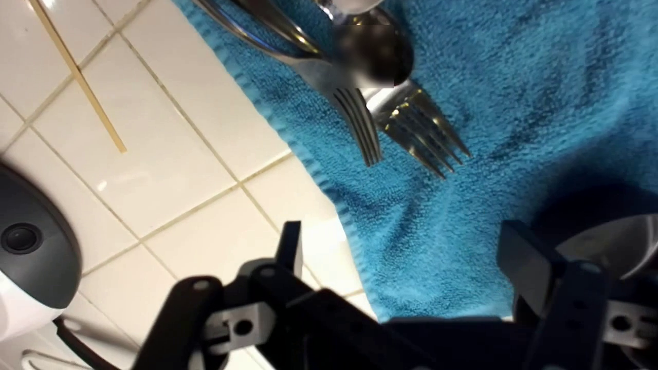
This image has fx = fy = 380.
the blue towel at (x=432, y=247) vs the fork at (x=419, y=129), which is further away Depth comparison of the blue towel at (x=432, y=247) and the fork at (x=419, y=129): the farther is the blue towel.
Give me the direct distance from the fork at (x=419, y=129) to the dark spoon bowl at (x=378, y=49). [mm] The distance from the fork at (x=419, y=129) to the dark spoon bowl at (x=378, y=49) is 44 millimeters.
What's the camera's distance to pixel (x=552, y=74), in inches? In this image, the depth of pixel (x=552, y=74) is roughly 6.7 inches.
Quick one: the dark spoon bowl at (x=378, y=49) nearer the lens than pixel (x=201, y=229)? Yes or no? yes
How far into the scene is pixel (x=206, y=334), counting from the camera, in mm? The camera is separated from pixel (x=206, y=334) by 97 millimeters.
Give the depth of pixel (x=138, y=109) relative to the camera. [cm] Pixel (x=138, y=109) lies at roughly 23.3 centimeters from the camera.
